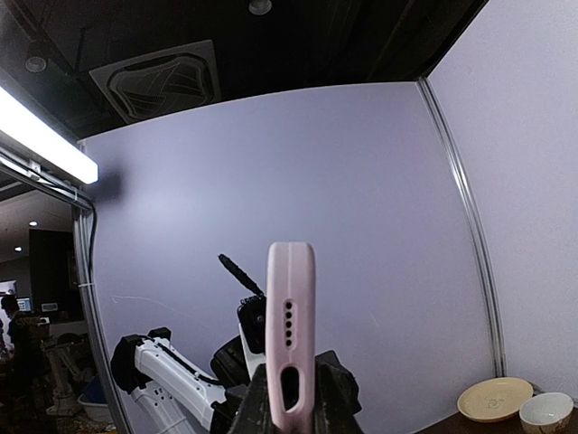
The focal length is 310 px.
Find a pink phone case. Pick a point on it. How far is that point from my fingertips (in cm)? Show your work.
Where the fingertips would meet: pixel (298, 379), depth ≈ 9.2 cm
Pink phone case: pixel (290, 330), depth ≈ 6.8 cm
Ahead = object depth − fingertip depth = 6.8 − 9.2 = -2.4 cm
Right of the fingertips ≈ -0.2 cm
Down from the fingertips ≈ -2.8 cm
Distance = √(ahead² + right² + down²) = √((-2.4)² + (-0.2)² + (-2.8)²) = 3.7 cm
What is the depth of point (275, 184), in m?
0.72
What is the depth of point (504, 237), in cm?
65.5
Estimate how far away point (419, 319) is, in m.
0.69
